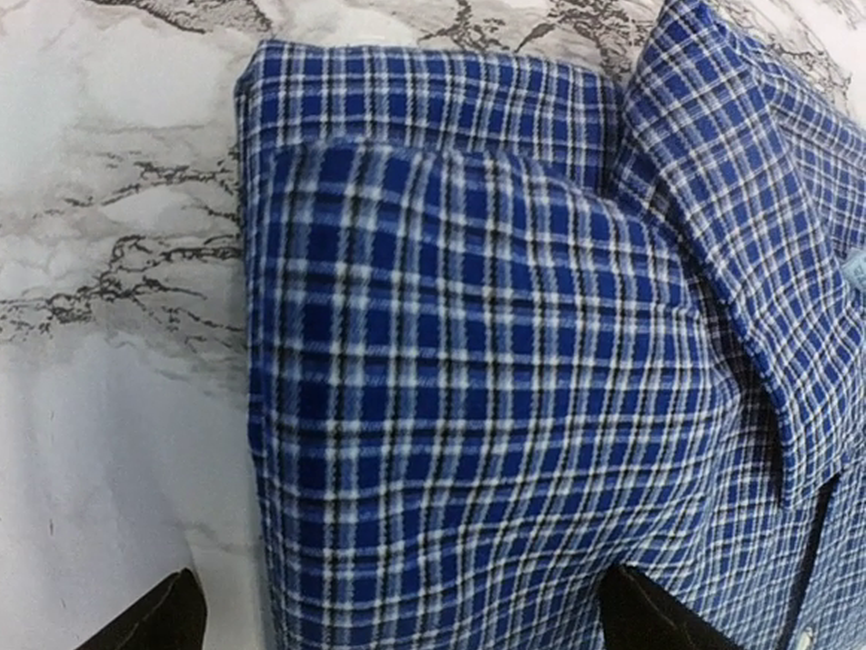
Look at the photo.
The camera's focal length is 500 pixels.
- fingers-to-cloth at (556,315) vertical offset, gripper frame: 0.062 m up
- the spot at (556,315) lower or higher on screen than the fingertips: higher
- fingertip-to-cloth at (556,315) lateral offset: 0.021 m right
